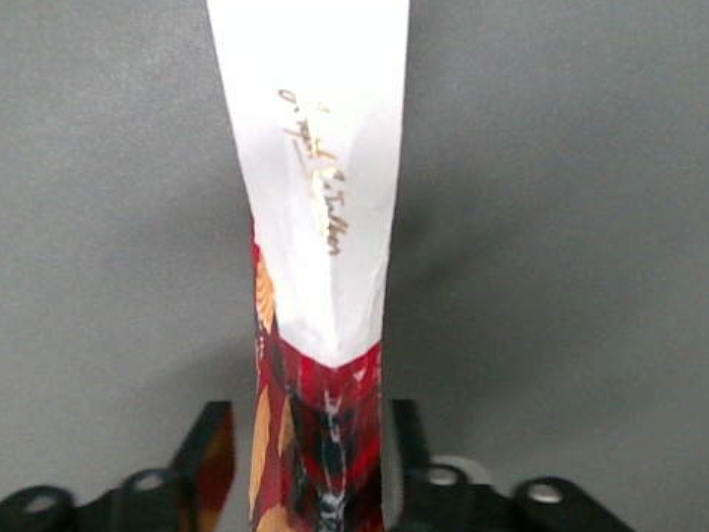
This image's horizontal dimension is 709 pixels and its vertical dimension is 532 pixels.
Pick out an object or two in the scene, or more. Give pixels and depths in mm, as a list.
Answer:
- box (307, 203): 118 mm

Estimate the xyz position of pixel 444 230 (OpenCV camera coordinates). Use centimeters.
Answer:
(3.5, -1.4, 22.8)

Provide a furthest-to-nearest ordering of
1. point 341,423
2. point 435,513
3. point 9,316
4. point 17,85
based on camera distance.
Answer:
point 9,316 > point 17,85 > point 341,423 > point 435,513

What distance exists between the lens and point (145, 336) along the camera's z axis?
23.3cm

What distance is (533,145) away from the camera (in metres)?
0.220

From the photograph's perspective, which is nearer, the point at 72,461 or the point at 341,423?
the point at 341,423

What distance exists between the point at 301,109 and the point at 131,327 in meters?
0.154

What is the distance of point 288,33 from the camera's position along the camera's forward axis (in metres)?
0.108

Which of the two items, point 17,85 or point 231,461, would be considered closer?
point 231,461

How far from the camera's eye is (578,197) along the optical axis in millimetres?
227

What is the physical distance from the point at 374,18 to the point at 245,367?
0.165 m

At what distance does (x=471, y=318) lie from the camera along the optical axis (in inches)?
9.37

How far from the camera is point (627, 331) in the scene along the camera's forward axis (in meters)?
0.243

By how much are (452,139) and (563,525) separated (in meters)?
0.150

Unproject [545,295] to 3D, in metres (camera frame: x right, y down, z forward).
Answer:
(0.078, 0.012, 0.237)

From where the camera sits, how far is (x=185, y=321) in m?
0.232

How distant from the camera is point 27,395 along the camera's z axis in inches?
9.35

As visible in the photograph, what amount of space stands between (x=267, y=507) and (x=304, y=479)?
0.89 inches
